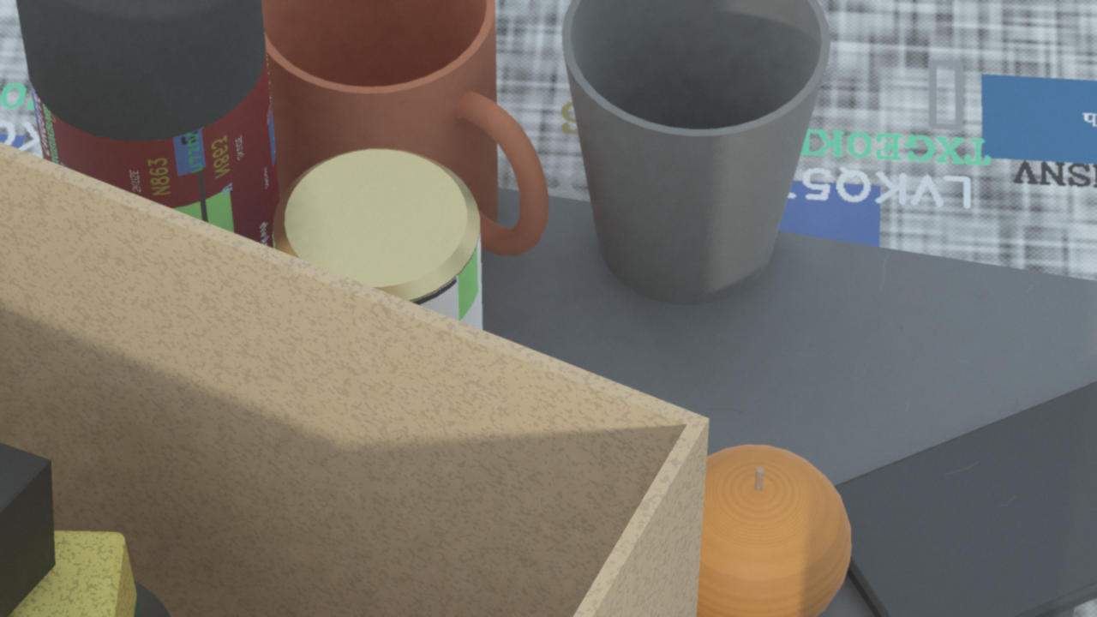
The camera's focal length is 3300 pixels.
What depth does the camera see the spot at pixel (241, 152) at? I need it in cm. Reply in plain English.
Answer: The spot at pixel (241, 152) sits about 105.7 cm away.
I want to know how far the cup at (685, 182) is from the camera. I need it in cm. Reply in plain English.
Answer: I'd estimate 111.7 cm.
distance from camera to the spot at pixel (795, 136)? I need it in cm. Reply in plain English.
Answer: It's about 112.3 cm away.
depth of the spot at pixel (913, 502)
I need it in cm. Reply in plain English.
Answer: Roughly 111.7 cm.
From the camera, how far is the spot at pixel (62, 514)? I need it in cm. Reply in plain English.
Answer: 106.7 cm, roughly.
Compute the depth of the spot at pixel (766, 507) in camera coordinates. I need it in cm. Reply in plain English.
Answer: I'd estimate 105.4 cm.
